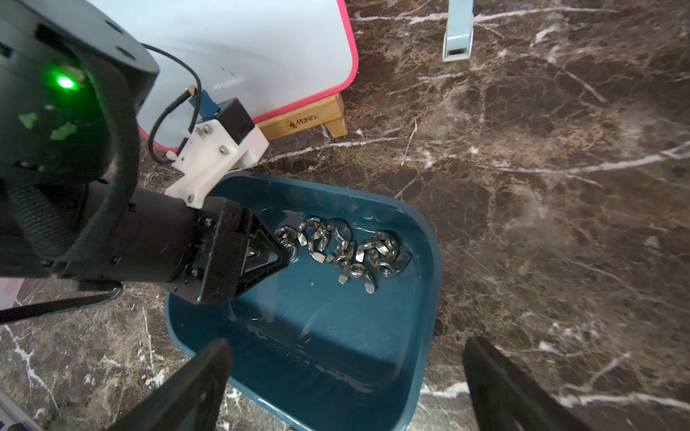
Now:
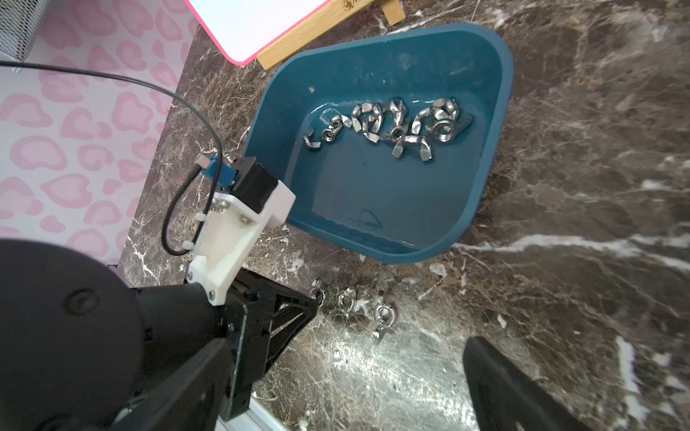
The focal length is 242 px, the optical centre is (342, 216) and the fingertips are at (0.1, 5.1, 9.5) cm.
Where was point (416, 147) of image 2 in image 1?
[360, 280]
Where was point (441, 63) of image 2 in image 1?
[381, 214]
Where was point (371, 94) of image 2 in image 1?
[316, 211]
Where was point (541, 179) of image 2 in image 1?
[467, 327]
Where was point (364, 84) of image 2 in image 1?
[310, 204]
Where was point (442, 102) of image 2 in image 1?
[383, 236]
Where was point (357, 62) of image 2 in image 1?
[302, 193]
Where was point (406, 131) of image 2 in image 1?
[350, 258]
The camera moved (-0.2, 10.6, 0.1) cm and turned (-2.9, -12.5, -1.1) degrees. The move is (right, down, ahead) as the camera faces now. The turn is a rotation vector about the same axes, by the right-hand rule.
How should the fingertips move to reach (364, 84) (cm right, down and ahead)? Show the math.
Match in image 1: (310, 204)
Lens distortion: small, but non-square pixels can throw off triangulation
Estimated depth ≈ 25.7 cm
Right of the camera ≈ 2.4 cm
Down from the camera ≈ -13.1 cm
From the fingertips = (right, down, depth) - fingertips = (2.4, -13.1, 25.7) - (0.1, 5.1, 9.5) = (2.3, -18.2, 16.2) cm
If I closed now, would that point be between the fingertips? no
